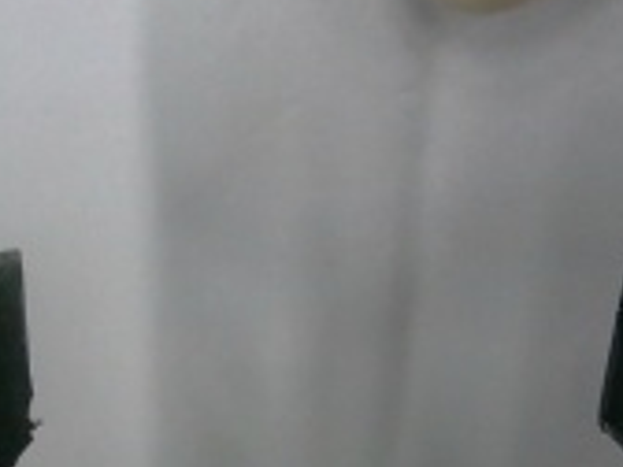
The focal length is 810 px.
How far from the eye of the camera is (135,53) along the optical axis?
13.2 cm

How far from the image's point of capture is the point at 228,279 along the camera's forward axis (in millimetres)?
147

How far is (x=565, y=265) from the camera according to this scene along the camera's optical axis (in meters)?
0.150

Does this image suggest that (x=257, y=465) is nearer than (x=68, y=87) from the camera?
No

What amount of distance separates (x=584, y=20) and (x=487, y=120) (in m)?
0.021

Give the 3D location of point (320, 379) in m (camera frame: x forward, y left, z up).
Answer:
(0.155, -0.001, -0.028)

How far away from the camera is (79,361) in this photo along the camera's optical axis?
0.493ft

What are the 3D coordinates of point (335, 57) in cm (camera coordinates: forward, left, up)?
(13.5, -0.4, 2.9)

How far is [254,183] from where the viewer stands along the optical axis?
0.141 metres

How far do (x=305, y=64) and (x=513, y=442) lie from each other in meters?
0.085

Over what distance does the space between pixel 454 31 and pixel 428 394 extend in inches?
2.66

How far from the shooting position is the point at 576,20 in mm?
135

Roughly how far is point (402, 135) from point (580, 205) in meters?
0.034

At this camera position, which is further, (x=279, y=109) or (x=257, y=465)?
(x=257, y=465)

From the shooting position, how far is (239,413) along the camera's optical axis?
0.513 ft

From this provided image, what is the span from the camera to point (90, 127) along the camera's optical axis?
13.6 centimetres

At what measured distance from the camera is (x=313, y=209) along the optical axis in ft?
0.470

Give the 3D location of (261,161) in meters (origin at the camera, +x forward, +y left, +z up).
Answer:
(0.140, 0.009, 0.012)

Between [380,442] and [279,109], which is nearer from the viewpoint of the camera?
[279,109]

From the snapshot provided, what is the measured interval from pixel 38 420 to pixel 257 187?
0.064 m

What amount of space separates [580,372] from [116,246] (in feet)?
0.296
